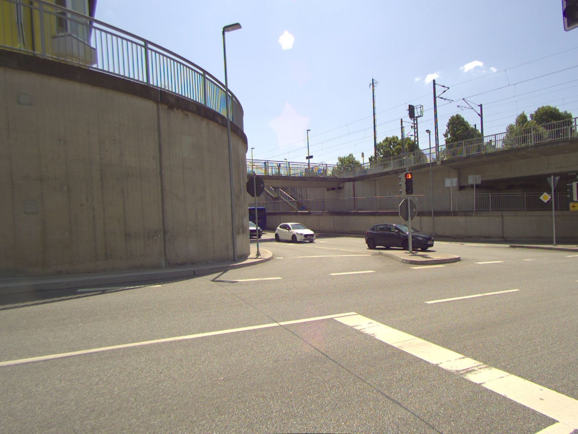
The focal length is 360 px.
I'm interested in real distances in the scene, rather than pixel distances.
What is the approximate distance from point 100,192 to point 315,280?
18.8ft

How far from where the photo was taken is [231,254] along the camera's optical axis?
44.7 feet

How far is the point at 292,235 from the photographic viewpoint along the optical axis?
26.9 metres

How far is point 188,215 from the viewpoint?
37.5ft

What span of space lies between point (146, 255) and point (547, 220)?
27.4m

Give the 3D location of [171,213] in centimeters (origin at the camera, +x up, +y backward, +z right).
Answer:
(8, -1077, -346)

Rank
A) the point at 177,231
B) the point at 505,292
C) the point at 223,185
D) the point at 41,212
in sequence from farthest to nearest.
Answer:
the point at 223,185 → the point at 177,231 → the point at 41,212 → the point at 505,292

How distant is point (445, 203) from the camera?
98.8 ft

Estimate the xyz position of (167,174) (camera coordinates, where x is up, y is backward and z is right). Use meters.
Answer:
(1.20, -10.71, -3.54)

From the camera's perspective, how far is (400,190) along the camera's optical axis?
15152mm

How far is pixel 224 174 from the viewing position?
13500 millimetres

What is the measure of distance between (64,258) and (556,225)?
29.9 metres

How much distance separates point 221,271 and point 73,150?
15.1ft

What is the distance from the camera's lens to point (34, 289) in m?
7.22

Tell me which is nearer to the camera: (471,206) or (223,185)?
(223,185)

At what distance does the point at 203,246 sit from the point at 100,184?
3803 mm

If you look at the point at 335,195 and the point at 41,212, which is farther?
the point at 335,195

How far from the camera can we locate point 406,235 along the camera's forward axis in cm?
1480

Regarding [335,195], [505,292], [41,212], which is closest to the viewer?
[505,292]

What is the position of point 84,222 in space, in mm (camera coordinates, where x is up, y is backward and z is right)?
(-123, -8892, -4868)

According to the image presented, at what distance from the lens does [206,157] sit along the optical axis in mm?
12392

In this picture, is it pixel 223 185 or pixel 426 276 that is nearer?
pixel 426 276

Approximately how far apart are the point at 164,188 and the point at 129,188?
107 centimetres
